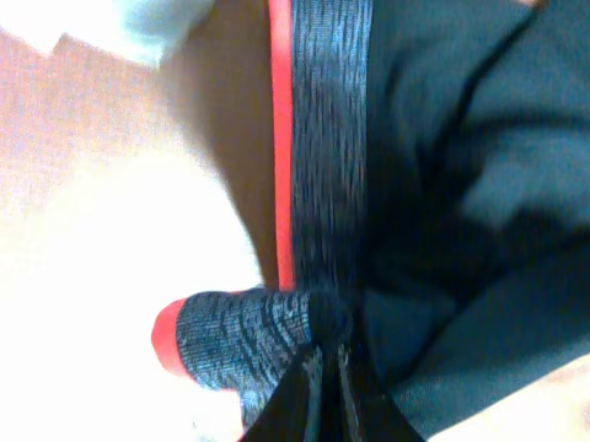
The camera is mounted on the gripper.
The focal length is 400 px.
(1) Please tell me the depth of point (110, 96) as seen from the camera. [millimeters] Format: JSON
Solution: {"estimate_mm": 184}
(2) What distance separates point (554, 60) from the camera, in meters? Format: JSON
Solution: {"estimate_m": 0.196}
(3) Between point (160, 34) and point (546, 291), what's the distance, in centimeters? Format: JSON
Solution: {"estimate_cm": 22.6}
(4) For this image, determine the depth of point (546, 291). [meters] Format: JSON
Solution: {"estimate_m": 0.204}
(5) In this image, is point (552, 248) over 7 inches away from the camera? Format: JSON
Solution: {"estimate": true}
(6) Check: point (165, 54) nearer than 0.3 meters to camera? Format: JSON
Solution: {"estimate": true}
